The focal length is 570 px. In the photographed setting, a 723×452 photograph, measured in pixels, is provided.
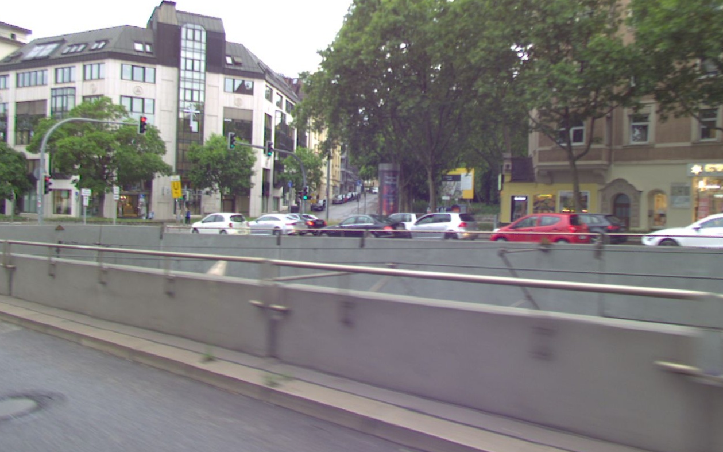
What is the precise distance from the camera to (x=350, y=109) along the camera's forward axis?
35.1 meters

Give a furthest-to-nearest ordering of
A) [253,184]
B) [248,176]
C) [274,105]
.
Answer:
1. [274,105]
2. [253,184]
3. [248,176]

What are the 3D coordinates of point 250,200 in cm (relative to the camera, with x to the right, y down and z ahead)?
(-1395, -313, 7220)

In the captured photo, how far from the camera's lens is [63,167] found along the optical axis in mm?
56711

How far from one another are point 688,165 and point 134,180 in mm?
48177

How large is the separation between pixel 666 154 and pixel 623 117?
3238mm

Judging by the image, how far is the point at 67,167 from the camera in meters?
56.2

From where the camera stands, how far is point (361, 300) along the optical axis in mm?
16306

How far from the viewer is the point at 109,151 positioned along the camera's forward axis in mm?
58850

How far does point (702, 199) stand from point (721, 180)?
199cm

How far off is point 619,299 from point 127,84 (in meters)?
64.6

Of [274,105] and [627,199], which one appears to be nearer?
[627,199]

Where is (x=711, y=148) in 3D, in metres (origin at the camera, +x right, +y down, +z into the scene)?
(18.70, -4.04, 30.20)

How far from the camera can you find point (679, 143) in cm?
3122

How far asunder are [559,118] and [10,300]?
2778 cm

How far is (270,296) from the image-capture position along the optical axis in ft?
60.9

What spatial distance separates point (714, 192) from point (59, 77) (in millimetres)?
68568

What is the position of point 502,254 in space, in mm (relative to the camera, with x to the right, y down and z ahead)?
(2733, 527, 11041)

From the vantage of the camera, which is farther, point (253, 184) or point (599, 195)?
point (253, 184)

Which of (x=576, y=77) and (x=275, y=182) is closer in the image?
(x=576, y=77)

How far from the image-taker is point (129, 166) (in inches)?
2115

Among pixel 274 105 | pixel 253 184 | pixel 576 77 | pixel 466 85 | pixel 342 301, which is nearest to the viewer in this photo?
pixel 342 301

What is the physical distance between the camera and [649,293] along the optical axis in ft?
37.8
